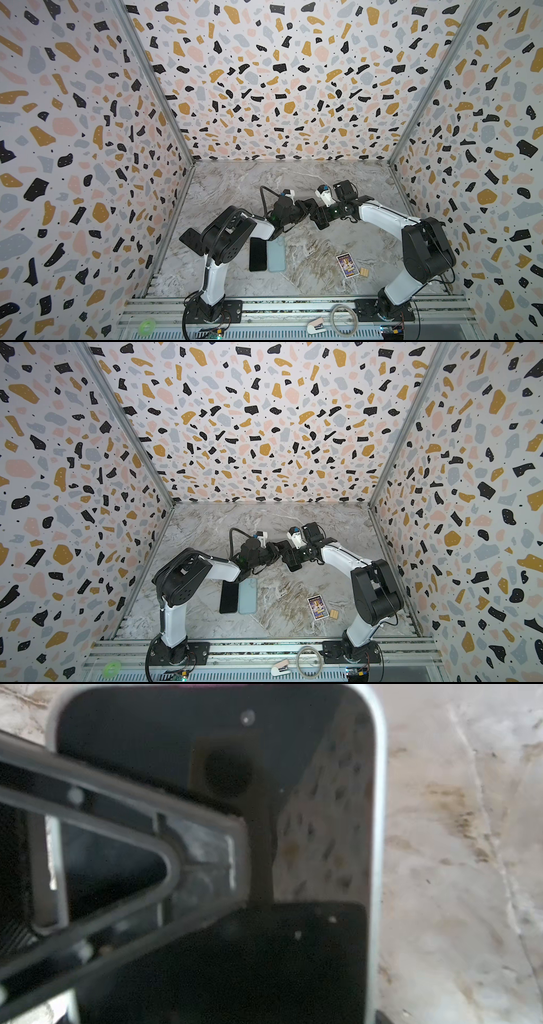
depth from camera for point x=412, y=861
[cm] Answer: 15.9
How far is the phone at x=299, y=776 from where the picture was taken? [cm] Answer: 8.0
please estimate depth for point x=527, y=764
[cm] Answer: 15.1
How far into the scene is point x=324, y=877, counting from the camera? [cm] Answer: 8.4
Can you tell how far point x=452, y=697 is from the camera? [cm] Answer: 15.7
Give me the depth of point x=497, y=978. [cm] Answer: 15.1
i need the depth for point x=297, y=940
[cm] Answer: 8.5
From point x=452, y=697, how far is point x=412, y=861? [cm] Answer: 6.6
